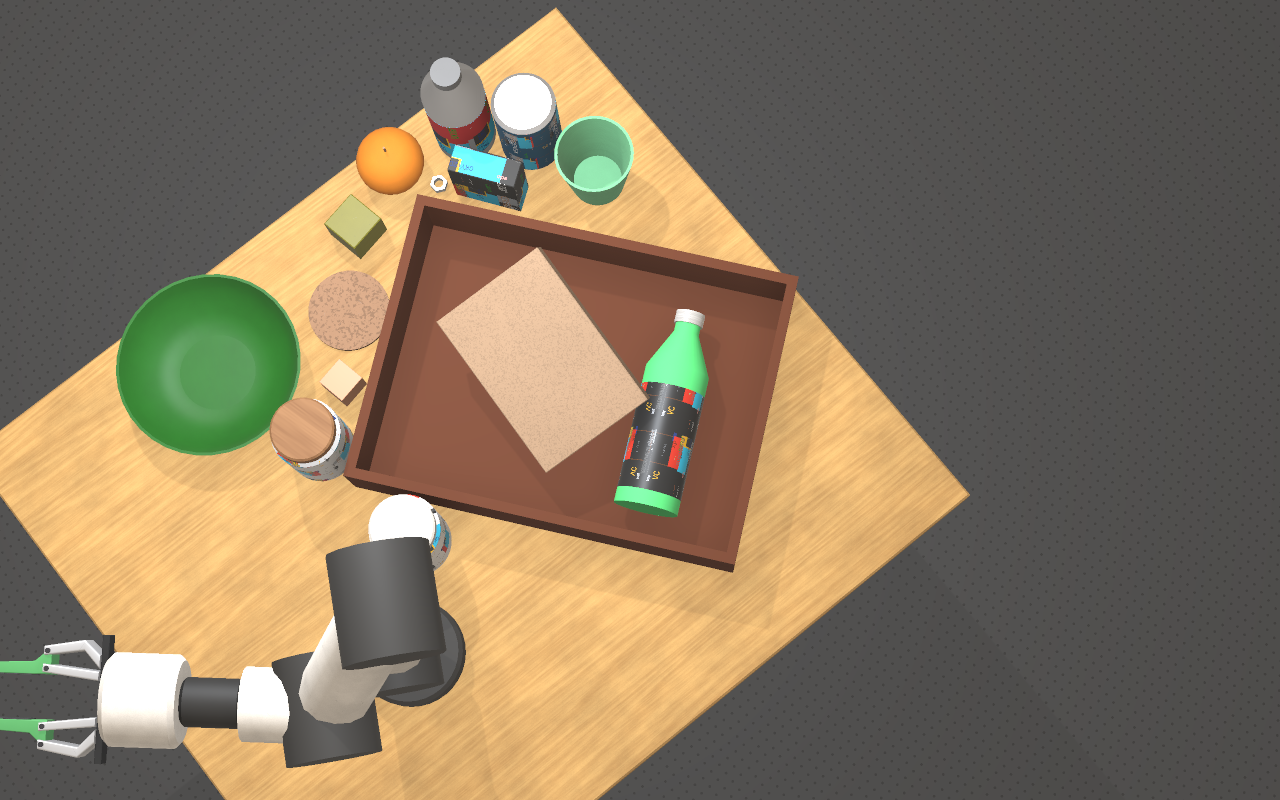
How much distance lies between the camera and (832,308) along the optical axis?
274.2 cm

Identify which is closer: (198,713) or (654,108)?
(198,713)

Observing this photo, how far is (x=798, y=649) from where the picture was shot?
2.649 meters

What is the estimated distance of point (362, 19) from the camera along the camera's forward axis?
9.336ft

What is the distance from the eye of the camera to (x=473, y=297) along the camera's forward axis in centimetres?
193.3

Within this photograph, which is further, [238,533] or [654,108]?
[654,108]

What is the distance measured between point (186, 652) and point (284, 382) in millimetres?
293

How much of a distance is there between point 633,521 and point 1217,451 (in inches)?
42.17

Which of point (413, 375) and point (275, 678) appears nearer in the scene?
point (275, 678)

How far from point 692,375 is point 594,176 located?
0.850 feet

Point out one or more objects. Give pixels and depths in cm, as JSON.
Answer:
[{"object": "cup", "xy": [594, 158], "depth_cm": 206.4}, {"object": "bottle", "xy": [457, 107], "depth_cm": 193.3}]

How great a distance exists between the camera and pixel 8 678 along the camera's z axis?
8.758 ft

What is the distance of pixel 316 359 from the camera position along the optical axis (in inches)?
80.02

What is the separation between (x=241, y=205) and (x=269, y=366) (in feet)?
2.718

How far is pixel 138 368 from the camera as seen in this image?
6.599ft

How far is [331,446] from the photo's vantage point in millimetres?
1908

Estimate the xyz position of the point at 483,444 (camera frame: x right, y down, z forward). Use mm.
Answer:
(-162, 46, 2007)

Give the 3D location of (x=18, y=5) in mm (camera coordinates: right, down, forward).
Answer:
(-920, -584, 2864)
